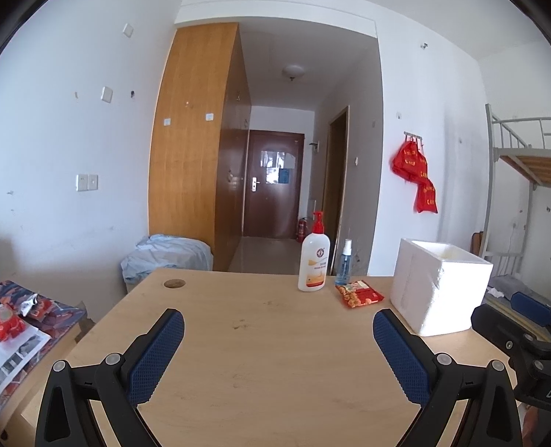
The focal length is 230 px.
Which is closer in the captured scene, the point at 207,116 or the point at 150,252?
the point at 150,252

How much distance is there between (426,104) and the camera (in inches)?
59.44

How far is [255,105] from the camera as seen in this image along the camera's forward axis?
386.6 centimetres

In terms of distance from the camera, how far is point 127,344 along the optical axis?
0.273 m

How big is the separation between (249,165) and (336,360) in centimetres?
401.9

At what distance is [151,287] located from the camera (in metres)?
0.483

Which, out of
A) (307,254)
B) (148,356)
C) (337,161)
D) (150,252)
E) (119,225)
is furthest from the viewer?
(337,161)

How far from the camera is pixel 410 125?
1543 millimetres

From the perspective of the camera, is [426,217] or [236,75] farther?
[236,75]

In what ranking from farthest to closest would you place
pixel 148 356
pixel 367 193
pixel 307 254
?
pixel 367 193
pixel 307 254
pixel 148 356

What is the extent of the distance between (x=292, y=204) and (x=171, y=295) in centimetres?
384.9

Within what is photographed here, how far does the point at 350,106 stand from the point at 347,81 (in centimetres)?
40.0

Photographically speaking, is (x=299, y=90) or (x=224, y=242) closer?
(x=224, y=242)

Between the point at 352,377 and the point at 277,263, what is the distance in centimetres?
270.0

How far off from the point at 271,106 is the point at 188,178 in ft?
9.865

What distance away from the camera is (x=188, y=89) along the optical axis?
151.3cm

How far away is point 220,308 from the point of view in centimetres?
43.5

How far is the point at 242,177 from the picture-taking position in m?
3.552

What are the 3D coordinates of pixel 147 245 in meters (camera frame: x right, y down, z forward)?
(-0.949, 0.143, 1.484)

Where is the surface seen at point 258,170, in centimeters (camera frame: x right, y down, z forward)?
(-31.0, -98.0, 409.0)

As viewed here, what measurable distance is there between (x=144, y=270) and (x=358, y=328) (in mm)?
1280

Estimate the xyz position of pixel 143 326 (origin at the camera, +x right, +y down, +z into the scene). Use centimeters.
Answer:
(-24.3, 18.2, 33.0)

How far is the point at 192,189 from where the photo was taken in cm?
165.4
